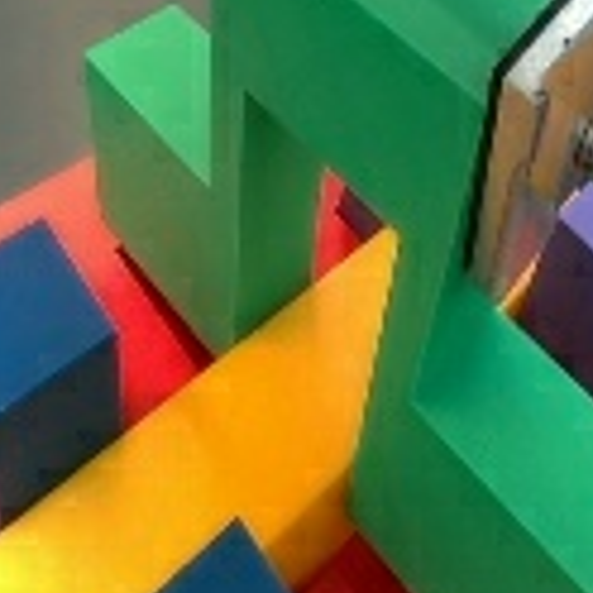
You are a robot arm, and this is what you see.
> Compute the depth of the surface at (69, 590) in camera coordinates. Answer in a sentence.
I'd say 6.0 in.
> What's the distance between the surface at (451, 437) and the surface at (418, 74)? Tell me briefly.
Straight line: 2.2 in.
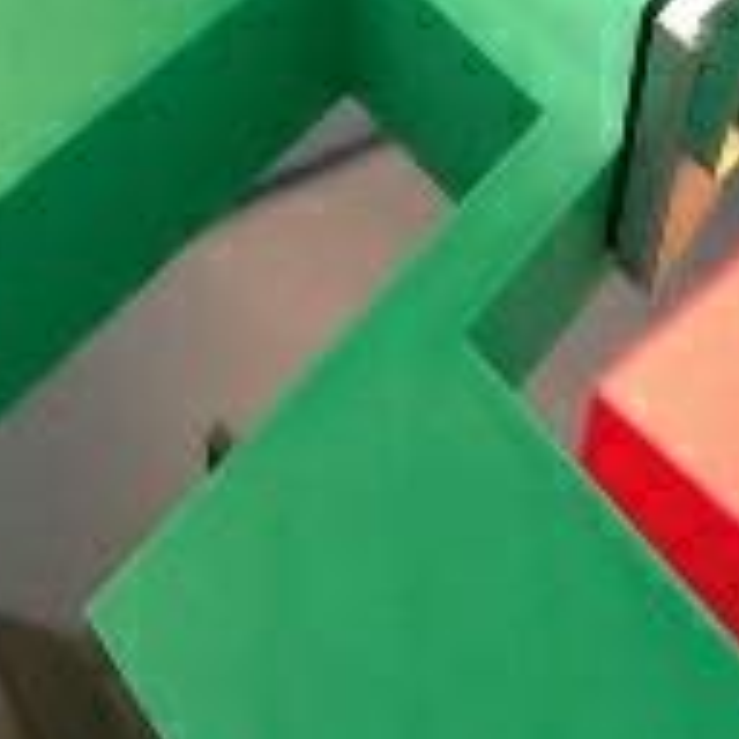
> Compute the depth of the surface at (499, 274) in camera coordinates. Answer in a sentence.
I'd say 4.1 in.
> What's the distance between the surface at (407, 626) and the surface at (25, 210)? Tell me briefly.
Straight line: 2.5 in.
